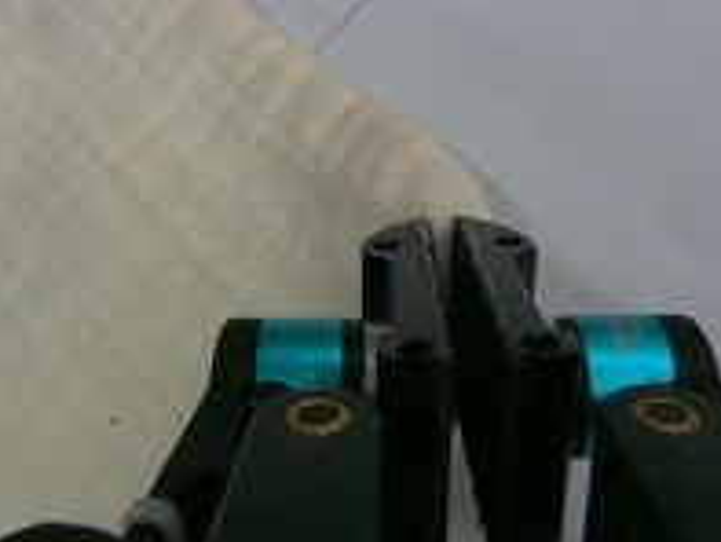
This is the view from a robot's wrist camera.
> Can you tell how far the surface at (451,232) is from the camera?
0.114 m
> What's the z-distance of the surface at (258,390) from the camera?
0.083 m
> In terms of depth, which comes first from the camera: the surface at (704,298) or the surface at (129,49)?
The surface at (704,298)
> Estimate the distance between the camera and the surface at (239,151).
0.143 m
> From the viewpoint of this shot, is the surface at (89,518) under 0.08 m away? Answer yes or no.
No
